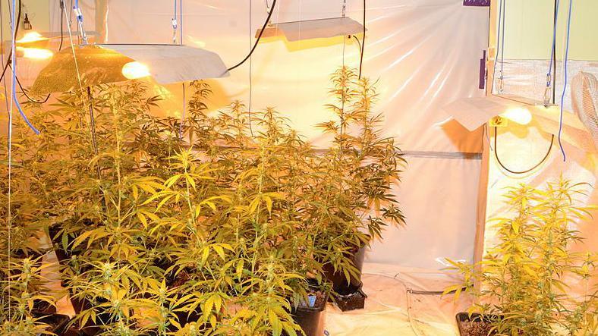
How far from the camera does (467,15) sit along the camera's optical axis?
3656mm

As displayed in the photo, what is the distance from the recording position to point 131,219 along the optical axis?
2.20m

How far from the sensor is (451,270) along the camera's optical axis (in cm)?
396

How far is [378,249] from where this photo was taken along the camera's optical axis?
13.3 feet

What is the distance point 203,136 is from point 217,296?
156cm

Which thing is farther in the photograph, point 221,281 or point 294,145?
point 294,145

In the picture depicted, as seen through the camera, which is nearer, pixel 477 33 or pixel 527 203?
pixel 527 203

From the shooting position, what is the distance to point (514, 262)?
2.12 m

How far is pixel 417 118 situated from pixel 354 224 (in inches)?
57.3

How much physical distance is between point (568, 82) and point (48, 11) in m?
3.66

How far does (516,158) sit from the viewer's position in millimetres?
2984

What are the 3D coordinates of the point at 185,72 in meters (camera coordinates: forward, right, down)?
(1.80, -0.38, -0.32)

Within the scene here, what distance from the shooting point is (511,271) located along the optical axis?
7.06 ft

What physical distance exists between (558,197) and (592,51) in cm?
97

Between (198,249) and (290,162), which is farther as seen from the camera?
(290,162)

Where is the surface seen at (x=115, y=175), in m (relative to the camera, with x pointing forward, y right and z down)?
(2.42, -0.83, 0.03)

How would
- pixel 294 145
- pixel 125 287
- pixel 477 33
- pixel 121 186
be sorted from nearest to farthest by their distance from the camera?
pixel 125 287, pixel 121 186, pixel 294 145, pixel 477 33

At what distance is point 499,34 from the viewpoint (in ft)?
9.66

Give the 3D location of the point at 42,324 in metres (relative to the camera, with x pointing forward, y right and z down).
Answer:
(1.69, -0.81, 0.49)

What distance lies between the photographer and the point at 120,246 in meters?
1.92

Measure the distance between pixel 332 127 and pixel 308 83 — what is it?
0.61 m

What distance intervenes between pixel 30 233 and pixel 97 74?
1027mm

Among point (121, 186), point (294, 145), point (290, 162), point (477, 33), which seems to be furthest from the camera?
point (477, 33)
